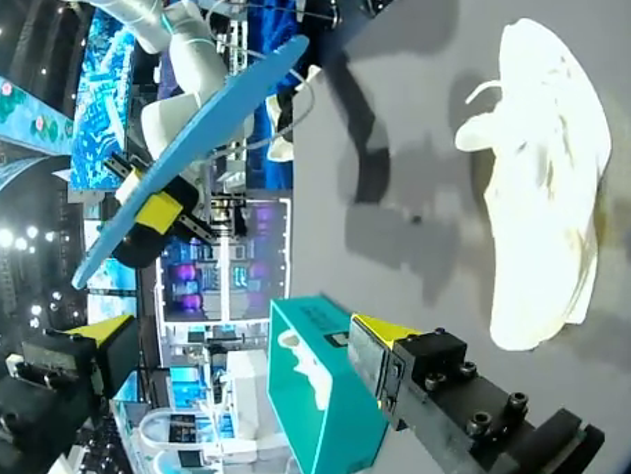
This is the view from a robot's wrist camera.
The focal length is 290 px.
[INFO] camera-to-point at (x=61, y=61) distance: 3.13 m
[INFO] depth to the point at (x=222, y=324): 5.65 m
[INFO] the point at (x=361, y=447) vs the point at (x=174, y=315) closest: the point at (x=361, y=447)
[INFO] the point at (x=263, y=31) distance to camera: 2.02 m
[INFO] the point at (x=195, y=290) distance from viewpoint: 5.51 m
[INFO] depth of the point at (x=72, y=54): 3.35 m
